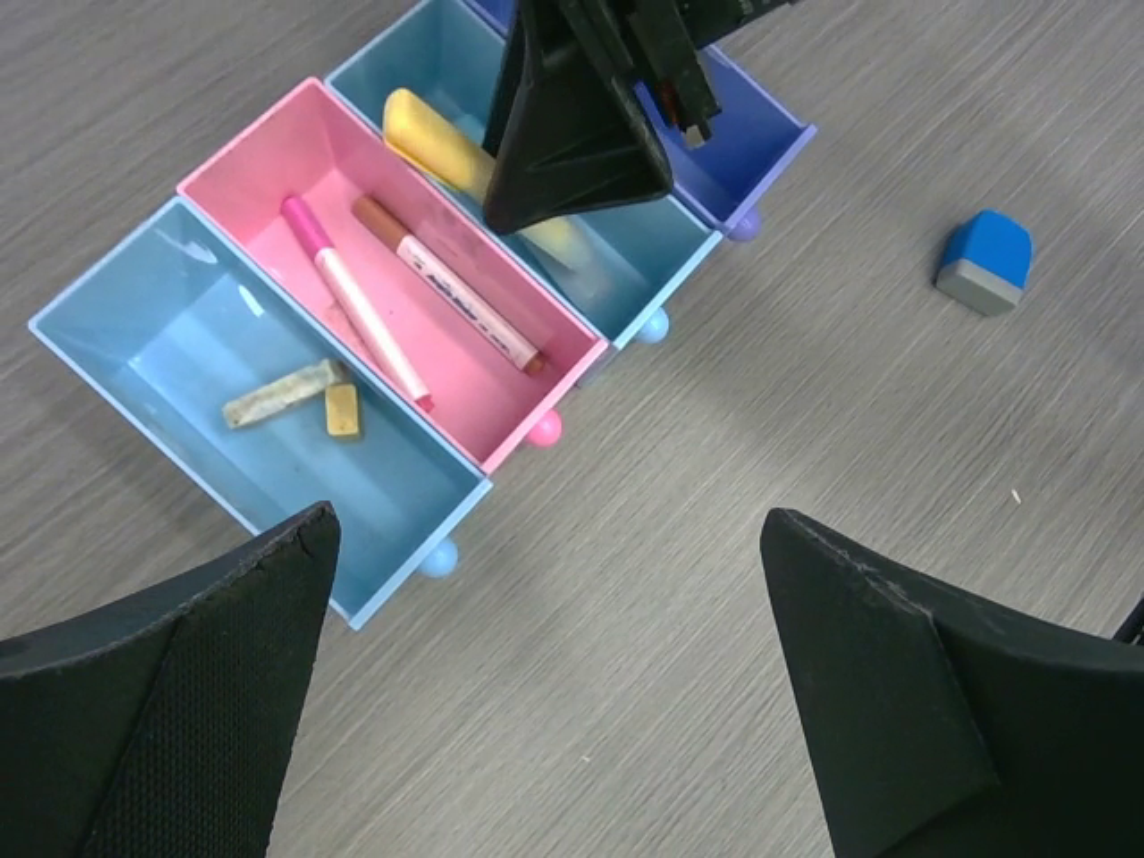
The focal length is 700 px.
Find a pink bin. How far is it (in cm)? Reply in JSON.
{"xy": [311, 151], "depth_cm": 32.3}
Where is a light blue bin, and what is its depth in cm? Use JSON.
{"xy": [172, 326], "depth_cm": 32.8}
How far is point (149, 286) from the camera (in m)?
0.29
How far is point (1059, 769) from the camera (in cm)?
6.4
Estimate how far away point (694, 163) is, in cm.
39.2
